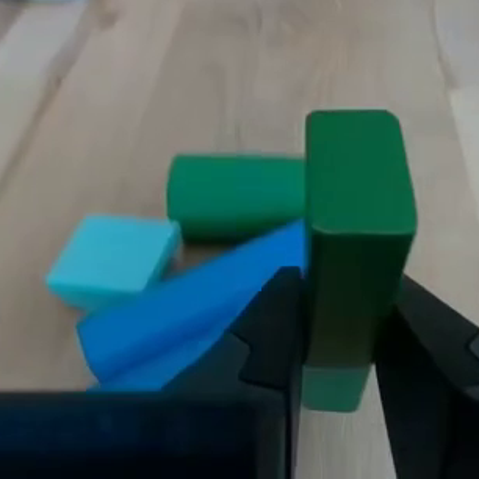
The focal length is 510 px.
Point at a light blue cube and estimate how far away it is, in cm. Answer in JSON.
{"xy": [111, 260], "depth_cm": 16.1}
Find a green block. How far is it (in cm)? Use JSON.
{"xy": [234, 196], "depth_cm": 16.8}
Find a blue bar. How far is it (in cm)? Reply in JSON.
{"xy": [196, 321], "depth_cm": 14.5}
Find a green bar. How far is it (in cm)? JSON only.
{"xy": [357, 205], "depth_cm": 7.0}
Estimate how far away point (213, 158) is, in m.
0.177
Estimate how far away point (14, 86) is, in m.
0.247
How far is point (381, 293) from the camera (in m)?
0.077
